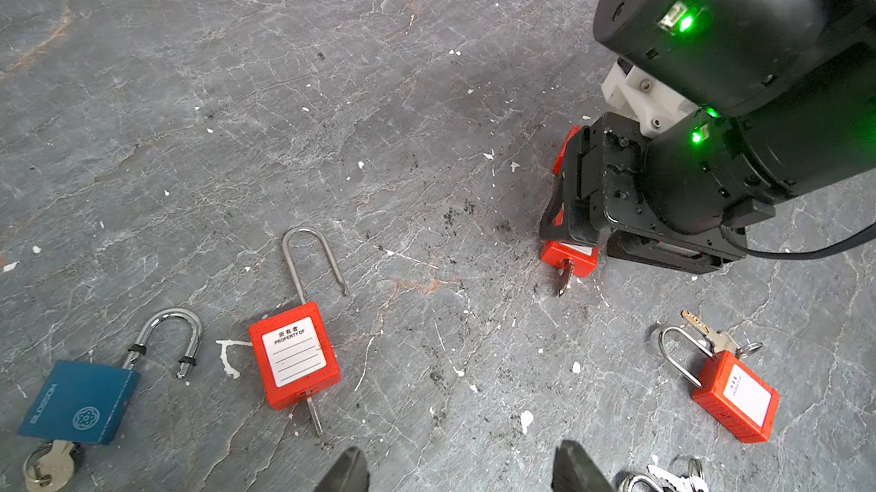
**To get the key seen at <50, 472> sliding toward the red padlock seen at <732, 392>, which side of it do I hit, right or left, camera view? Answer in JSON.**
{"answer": "left"}

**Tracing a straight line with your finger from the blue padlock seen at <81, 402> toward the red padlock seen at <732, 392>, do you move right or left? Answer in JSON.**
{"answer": "right"}

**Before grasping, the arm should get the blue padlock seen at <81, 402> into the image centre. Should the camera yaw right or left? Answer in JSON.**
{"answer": "left"}

